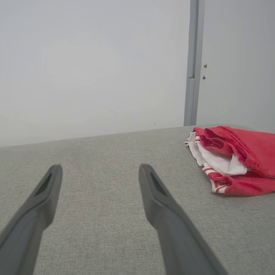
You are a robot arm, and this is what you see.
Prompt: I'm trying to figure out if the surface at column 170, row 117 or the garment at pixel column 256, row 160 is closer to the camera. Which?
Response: garment at pixel column 256, row 160

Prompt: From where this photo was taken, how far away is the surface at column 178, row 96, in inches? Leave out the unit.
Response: 27.0

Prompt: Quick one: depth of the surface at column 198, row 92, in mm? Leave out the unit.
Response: 707

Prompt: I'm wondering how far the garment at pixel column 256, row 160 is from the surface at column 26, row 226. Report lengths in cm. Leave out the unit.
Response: 29.8

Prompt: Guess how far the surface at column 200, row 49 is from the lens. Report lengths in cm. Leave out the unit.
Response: 64.6

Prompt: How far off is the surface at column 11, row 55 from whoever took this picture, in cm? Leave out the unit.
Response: 51.6

